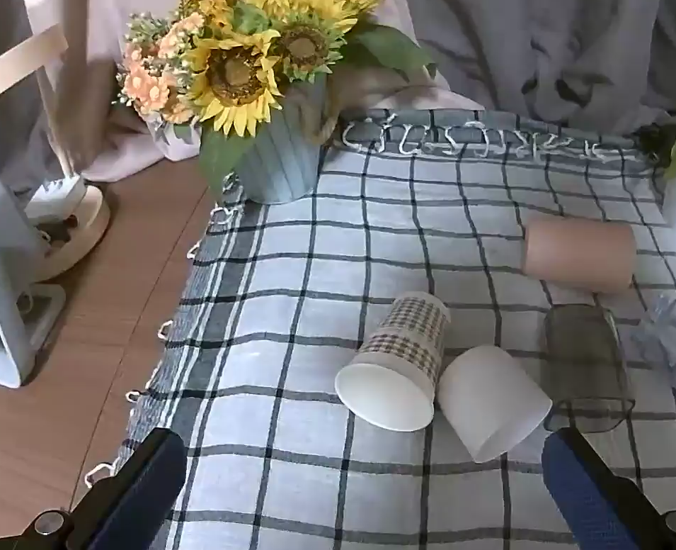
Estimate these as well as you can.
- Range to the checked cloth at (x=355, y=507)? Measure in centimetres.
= 27.8
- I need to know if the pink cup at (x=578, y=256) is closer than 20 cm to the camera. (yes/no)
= No.
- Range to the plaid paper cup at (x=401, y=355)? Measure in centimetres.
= 29.0
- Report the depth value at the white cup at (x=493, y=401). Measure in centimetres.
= 26.1
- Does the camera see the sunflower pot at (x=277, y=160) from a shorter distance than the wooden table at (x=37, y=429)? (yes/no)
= No.
